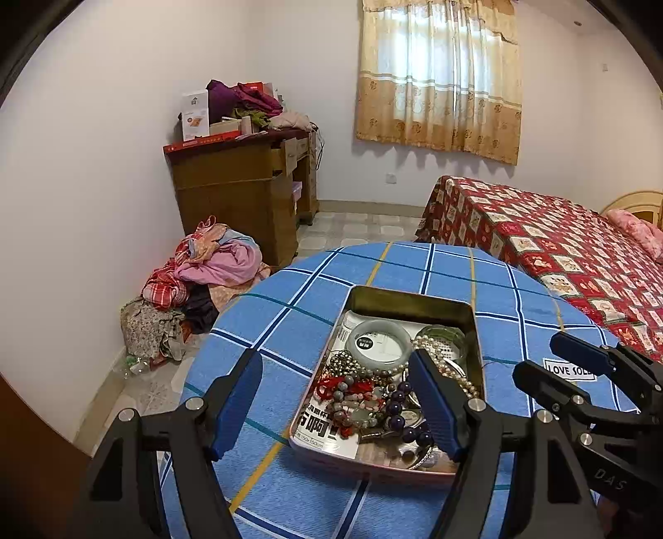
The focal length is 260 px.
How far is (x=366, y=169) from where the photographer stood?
6.786ft

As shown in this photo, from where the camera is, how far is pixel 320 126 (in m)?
1.866

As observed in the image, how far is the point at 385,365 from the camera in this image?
238 mm

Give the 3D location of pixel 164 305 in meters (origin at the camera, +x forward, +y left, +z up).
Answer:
(0.898, 0.714, -0.084)

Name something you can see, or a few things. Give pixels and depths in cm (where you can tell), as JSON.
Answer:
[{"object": "red-and-grey bead bracelet", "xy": [352, 392]}, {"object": "open metal tin", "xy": [410, 303], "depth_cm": 29.2}, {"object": "round table", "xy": [290, 315], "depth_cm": 31.0}, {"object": "pale bangle", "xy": [377, 341]}]

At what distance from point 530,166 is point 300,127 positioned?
210.9cm

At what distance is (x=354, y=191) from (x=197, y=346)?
1.841m

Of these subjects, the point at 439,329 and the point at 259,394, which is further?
the point at 439,329

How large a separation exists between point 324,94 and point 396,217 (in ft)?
4.224

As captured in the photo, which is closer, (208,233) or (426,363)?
(426,363)

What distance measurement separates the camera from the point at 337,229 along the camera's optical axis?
2.011 metres

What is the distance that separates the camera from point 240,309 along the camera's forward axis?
1.033ft

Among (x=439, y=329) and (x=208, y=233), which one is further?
(x=208, y=233)

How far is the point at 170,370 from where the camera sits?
88.1cm

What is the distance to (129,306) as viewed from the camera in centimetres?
83.1

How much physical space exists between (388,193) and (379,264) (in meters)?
1.994

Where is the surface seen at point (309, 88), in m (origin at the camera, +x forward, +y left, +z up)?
(1.653, 0.205, 1.640)

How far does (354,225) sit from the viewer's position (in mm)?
2077
